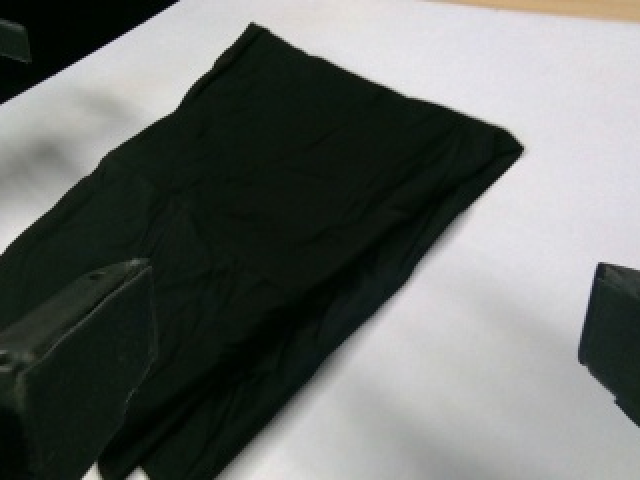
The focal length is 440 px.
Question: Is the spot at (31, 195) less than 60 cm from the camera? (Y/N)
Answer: Y.

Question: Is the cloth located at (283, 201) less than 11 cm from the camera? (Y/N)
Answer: N.

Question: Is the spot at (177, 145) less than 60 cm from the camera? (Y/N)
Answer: Y.

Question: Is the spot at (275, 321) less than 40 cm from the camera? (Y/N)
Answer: Y.

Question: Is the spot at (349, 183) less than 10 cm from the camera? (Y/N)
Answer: N.

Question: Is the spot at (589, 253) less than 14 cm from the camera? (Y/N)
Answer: N.

